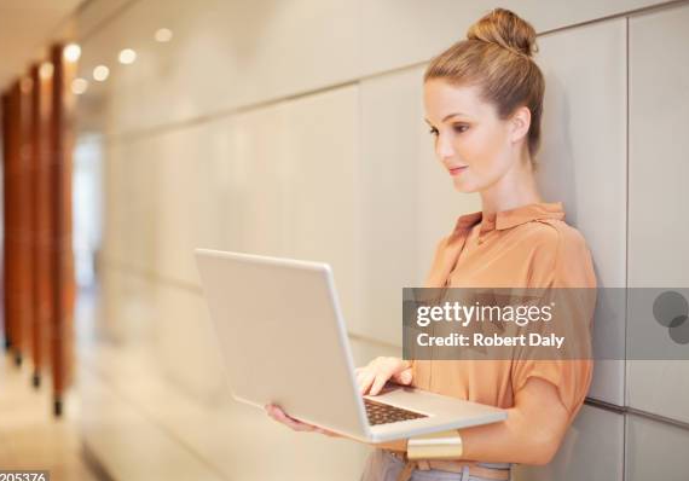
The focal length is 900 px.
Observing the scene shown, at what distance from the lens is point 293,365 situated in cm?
155

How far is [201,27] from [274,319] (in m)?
2.36

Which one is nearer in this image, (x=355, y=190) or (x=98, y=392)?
(x=355, y=190)

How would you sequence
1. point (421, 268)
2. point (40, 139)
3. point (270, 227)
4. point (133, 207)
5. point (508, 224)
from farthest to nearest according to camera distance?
point (40, 139)
point (133, 207)
point (270, 227)
point (421, 268)
point (508, 224)

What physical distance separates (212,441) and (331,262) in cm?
125

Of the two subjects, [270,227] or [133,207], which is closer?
[270,227]

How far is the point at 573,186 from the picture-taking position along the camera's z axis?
1721 millimetres

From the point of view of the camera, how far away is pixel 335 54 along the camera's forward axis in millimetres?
2680

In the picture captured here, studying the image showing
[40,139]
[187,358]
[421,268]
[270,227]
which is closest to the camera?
[421,268]

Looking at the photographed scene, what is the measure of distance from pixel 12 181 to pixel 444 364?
8825mm

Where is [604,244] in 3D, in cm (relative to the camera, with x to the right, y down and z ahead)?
(48, 1, 165)

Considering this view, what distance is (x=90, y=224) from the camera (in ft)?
19.6

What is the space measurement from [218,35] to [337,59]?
3.19ft

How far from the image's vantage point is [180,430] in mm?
3996

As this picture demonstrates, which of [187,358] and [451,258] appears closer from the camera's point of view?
[451,258]

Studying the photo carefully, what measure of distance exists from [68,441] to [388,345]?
4.15 metres

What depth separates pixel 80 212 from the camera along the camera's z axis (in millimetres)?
6517

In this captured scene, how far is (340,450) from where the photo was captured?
2639mm

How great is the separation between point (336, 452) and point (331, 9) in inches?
52.2

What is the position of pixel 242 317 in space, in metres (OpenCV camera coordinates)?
(-0.19, 0.14, 1.65)

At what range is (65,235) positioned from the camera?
22.7 ft

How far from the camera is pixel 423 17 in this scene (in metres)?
2.23

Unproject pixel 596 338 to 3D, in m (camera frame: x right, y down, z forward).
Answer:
(0.47, 0.18, 1.67)
